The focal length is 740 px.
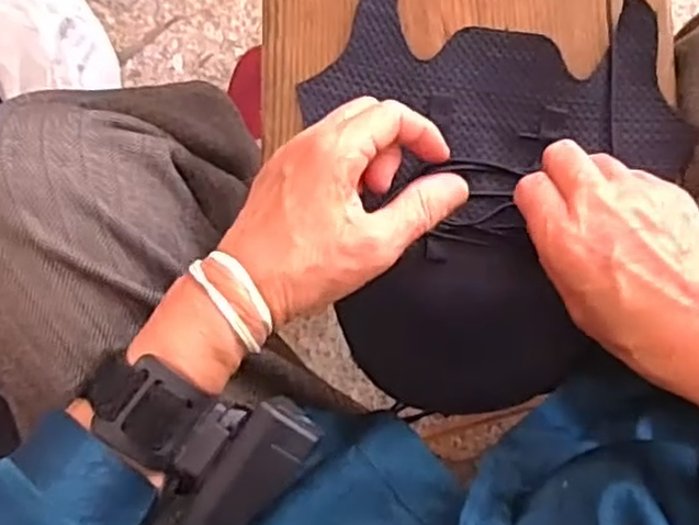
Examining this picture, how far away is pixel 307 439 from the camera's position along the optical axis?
1.091 ft

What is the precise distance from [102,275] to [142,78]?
0.528m

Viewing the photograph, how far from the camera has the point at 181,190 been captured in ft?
1.459

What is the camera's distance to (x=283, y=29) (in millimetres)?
416

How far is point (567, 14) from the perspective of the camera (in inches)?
15.48

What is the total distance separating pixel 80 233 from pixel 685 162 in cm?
31.9

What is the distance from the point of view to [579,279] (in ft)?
1.063

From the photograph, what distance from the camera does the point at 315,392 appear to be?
44.0 centimetres

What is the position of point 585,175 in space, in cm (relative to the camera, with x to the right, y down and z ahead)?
(11.1, -4.1, 33.8)

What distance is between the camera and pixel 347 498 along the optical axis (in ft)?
1.241

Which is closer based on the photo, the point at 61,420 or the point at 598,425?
the point at 61,420

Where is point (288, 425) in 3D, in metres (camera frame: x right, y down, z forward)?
(-0.025, 0.068, 0.330)

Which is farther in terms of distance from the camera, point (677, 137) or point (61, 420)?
point (677, 137)

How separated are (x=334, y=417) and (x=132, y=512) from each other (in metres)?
0.141

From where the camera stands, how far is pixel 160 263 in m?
0.412

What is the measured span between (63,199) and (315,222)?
0.451ft

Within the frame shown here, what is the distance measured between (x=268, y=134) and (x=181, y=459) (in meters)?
0.180

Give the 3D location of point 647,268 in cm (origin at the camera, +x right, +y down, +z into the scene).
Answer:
(13.0, 0.2, 31.4)

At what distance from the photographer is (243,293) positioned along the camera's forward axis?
0.326 meters

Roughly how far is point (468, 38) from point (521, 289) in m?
0.140
